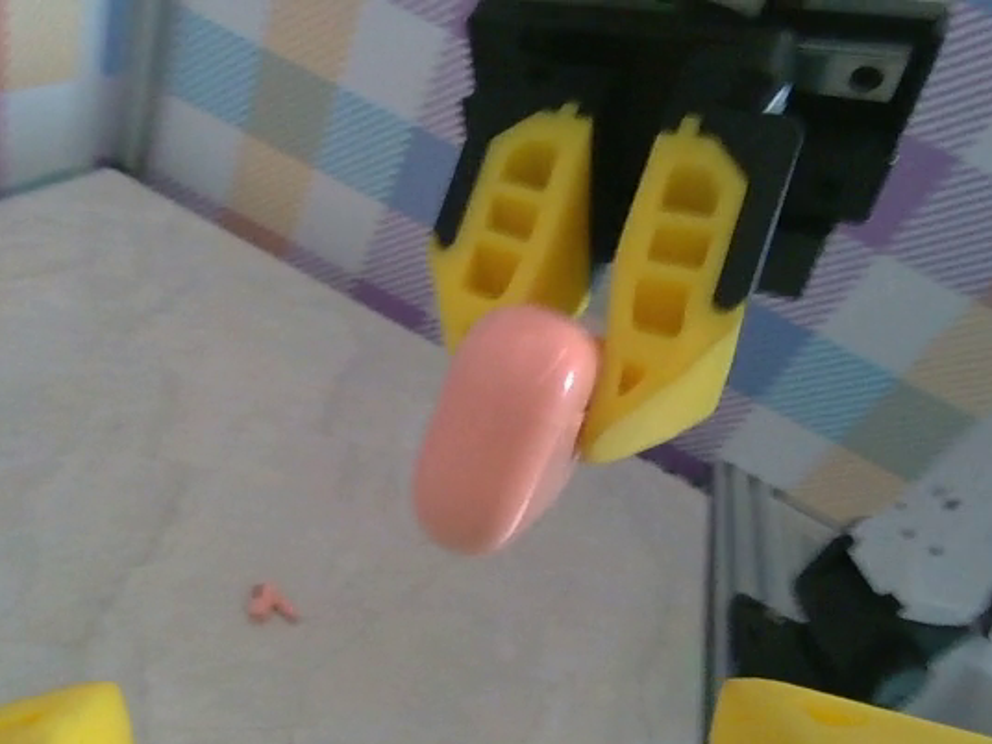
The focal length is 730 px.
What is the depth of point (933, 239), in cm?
62.2
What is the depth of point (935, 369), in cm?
67.4
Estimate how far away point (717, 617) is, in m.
0.586
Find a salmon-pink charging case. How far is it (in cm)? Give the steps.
Location: (496, 458)
Edges: (465, 551), (546, 309)
Apparent size = sqrt((546 - 465)**2 + (551 - 309)**2) = 255 px
True size ~ 4.4 cm
Depth = focal length * true size / apparent size = 730 * 4.4 / 255 = 12.6 cm
